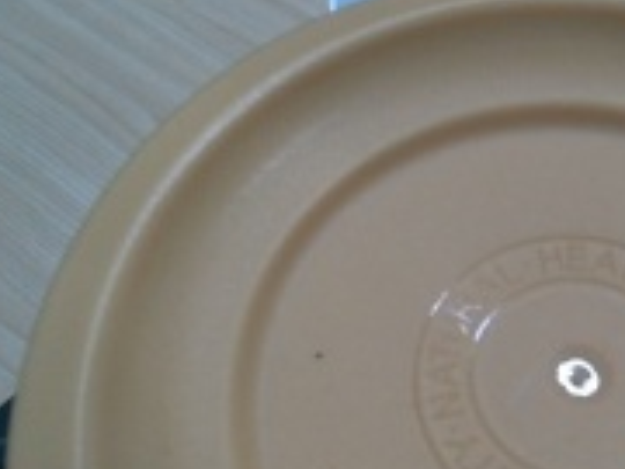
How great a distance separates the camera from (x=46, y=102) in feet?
1.212

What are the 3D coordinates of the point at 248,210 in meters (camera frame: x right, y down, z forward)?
(-0.007, -0.003, 0.089)

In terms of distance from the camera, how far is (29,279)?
30.4 cm

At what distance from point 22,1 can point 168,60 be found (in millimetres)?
88

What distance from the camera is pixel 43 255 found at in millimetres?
312

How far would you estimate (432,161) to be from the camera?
92mm

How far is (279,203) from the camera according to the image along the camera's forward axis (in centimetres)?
9.0

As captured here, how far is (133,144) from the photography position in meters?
0.349

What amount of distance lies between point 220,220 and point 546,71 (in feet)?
0.142

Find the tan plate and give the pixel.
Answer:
(598, 376)

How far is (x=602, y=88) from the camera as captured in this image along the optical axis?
0.091m

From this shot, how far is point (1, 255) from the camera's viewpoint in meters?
0.314

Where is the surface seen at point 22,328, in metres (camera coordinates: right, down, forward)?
(-0.100, 0.034, 0.291)
